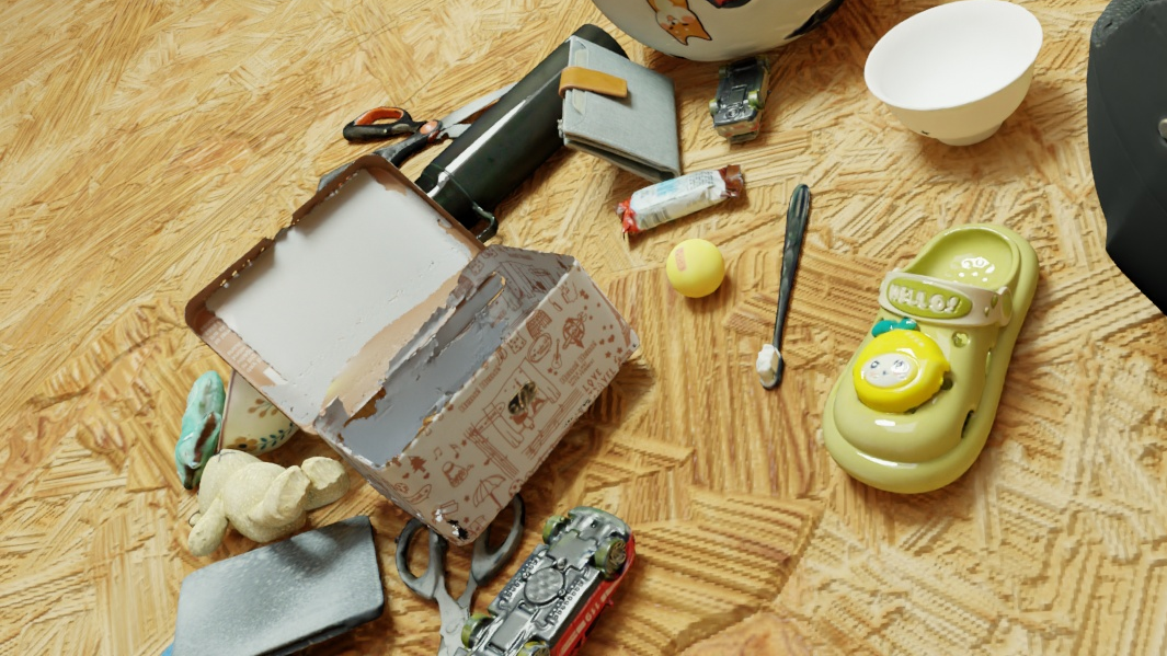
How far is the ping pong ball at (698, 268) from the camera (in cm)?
68.7
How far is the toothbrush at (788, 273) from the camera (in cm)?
67.1
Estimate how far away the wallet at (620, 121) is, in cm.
81.6
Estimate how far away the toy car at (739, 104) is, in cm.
81.3
